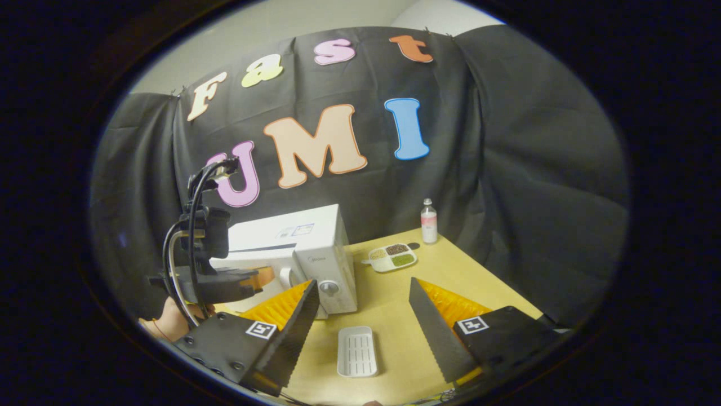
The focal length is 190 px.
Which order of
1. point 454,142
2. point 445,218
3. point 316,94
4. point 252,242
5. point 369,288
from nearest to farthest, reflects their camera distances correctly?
point 252,242 < point 369,288 < point 316,94 < point 454,142 < point 445,218

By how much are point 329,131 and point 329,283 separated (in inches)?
22.94

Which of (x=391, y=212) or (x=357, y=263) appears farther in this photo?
(x=391, y=212)

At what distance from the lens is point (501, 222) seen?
71.8 centimetres

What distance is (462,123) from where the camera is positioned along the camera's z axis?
0.65m

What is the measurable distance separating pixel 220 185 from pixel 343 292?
75.4cm

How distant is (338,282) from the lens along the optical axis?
35.0 cm

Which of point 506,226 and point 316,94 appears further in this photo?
point 506,226

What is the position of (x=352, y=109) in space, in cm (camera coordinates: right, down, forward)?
(-2.9, -43.6, 60.6)

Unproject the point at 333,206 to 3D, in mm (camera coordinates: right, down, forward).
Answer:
(-86, -6, 578)

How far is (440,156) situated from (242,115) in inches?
35.42

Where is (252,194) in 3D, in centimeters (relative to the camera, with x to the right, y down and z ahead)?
(-46.8, -6.3, 68.1)

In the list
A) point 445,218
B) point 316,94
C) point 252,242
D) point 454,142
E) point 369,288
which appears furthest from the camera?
point 445,218

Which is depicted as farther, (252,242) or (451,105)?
(451,105)

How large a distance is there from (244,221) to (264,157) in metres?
0.35

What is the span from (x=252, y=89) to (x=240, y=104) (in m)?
0.09

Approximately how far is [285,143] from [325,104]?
234 mm

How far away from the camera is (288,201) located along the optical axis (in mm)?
701

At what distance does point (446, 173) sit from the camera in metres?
0.73

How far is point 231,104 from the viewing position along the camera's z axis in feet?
1.72

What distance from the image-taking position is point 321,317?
0.38m

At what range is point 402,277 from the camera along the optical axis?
0.51m

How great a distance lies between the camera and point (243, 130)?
0.58 meters
